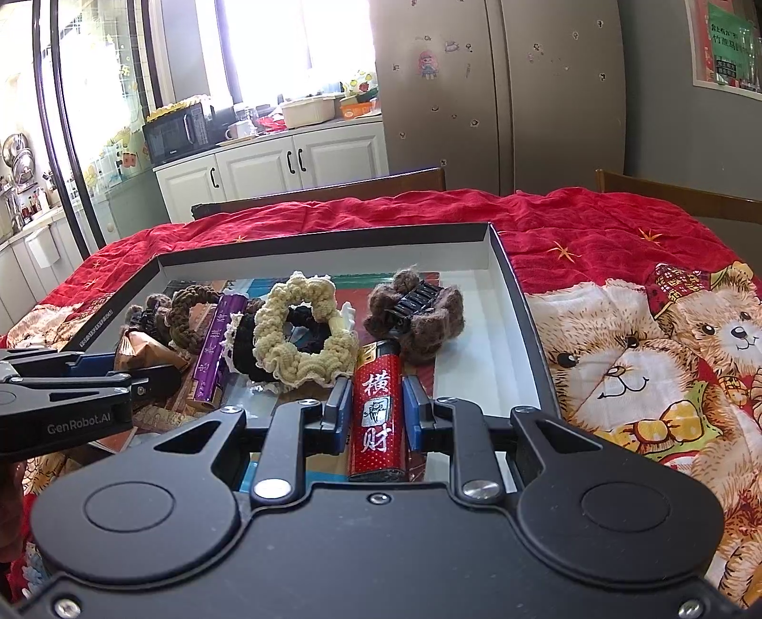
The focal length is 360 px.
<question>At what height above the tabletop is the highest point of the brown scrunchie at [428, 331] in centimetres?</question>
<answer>3.3</answer>
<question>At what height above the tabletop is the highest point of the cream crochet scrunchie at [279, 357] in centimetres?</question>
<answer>4.4</answer>
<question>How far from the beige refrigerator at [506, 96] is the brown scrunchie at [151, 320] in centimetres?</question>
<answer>120.3</answer>
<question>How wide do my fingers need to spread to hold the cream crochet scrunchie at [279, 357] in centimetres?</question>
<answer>5.1</answer>
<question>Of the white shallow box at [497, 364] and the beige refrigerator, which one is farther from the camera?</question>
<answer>beige refrigerator</answer>
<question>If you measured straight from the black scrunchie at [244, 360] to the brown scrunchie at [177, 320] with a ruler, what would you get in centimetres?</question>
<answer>7.2</answer>
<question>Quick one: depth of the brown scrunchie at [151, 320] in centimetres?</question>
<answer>22.1</answer>
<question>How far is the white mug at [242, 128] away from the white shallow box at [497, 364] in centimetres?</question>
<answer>185.8</answer>
